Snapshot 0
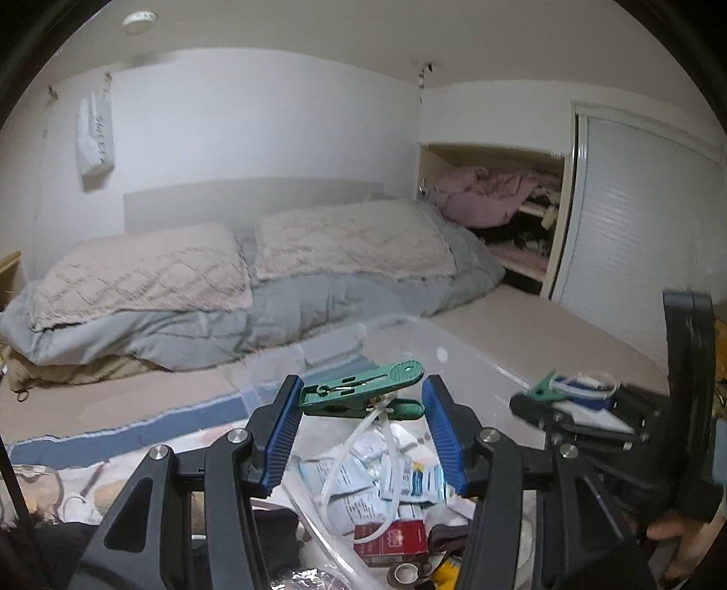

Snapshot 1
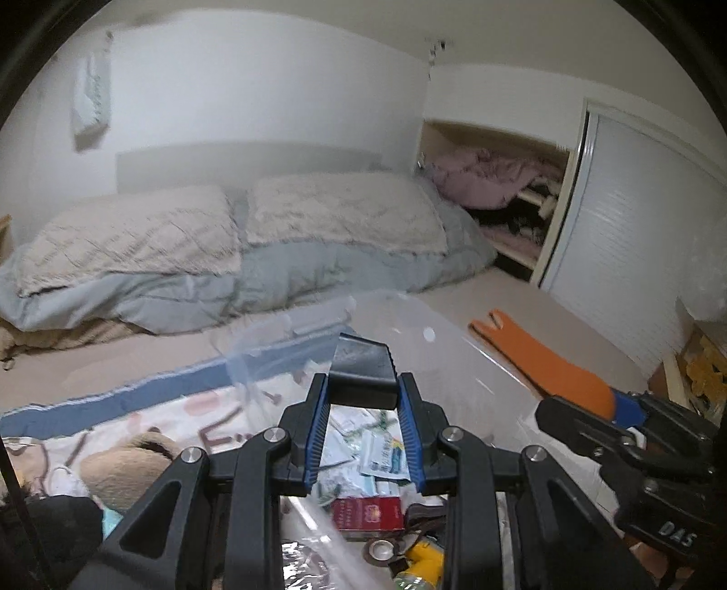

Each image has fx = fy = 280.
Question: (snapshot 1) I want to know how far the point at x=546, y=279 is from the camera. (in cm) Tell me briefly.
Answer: Roughly 94 cm from the viewpoint.

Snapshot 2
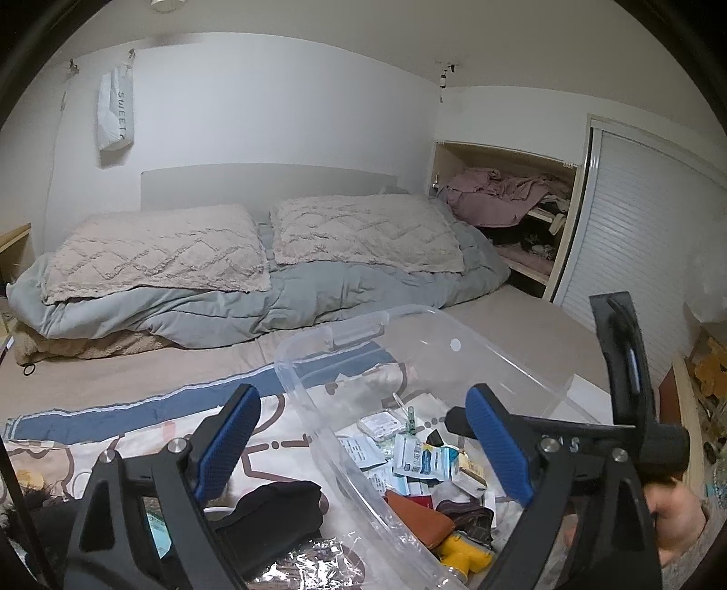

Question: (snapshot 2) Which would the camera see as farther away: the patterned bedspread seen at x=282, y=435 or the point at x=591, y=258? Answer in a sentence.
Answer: The more distant is the point at x=591, y=258.

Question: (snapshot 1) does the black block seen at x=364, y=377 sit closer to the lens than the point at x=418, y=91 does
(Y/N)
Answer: Y

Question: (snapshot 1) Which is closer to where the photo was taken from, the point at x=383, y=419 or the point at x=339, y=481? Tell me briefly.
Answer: the point at x=339, y=481

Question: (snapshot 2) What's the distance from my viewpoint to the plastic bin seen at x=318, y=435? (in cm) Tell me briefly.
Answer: About 22 cm from the camera.

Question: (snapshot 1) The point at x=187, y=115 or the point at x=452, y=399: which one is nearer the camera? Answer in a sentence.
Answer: The point at x=452, y=399 is nearer.

